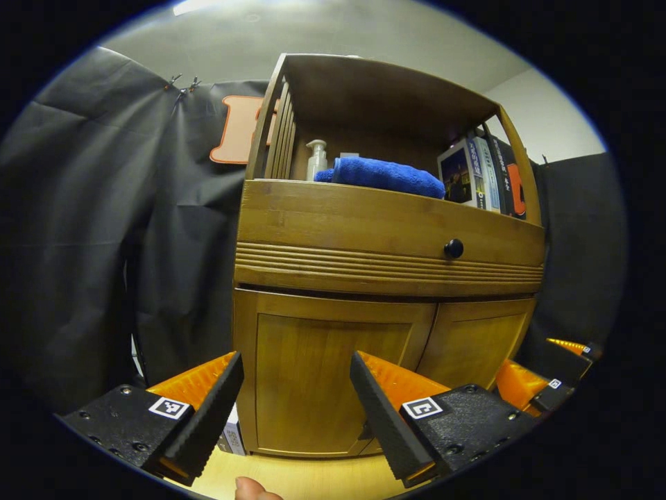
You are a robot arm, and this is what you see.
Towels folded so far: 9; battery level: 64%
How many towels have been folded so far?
9 towels
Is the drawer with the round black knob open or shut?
The drawer is shut.
Find the distance between the white pump bottle located at (x=316, y=160) and the camera. Reply in plain English.
The estimated depth of the white pump bottle located at (x=316, y=160) from the camera is 48.6 cm.
Which of these two is further from the camera: the point at (x=413, y=127), the point at (x=132, y=182)? Reply in plain English.
Seen from the camera, of the point at (x=413, y=127) and the point at (x=132, y=182) the further one is the point at (x=413, y=127).
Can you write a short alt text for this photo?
A fisheye view from an open black and orange gripper facing a wooden cabinet, with a blue towel, a bottle and books on its shelf.
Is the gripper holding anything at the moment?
No, the gripper's jaws are open and there is nothing between them.
